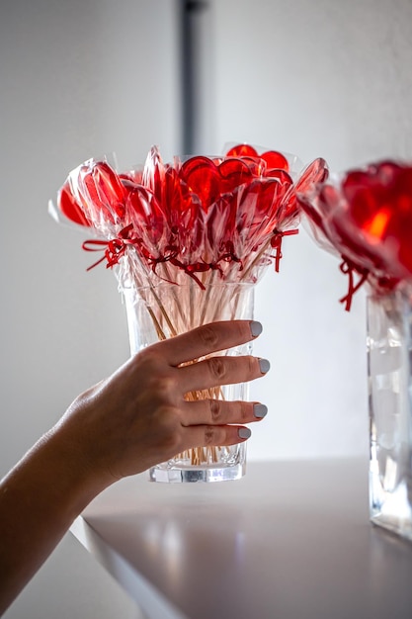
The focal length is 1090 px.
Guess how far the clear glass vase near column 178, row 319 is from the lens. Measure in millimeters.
796 millimeters
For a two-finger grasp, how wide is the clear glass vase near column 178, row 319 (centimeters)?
9 centimeters
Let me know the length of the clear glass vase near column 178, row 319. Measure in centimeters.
14 centimeters
